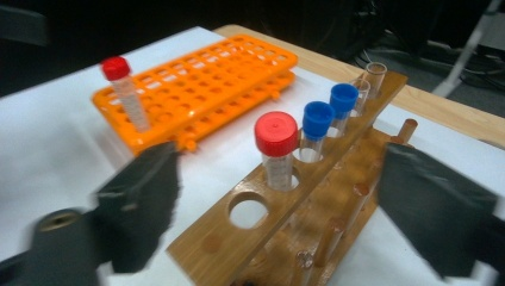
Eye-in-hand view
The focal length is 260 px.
**Tell me: the orange rack near 203,88 or the red cap near 275,128, which is nearer the camera?**
The red cap.

**Tell me if the red cap near 275,128 would slide into a 4 cm opening without touching the sides.**
Yes.

**Find the distance between the blue cap near 318,111 and the camera.**
14.3 cm.

**Ignore everything else; how wide is the blue cap near 318,111?**
1.5 cm.

**how long the blue cap near 318,111 is?**
2.1 cm.

**Measure how far the orange rack near 203,88 and the red cap near 275,128 are from each other.**
20.1 cm.

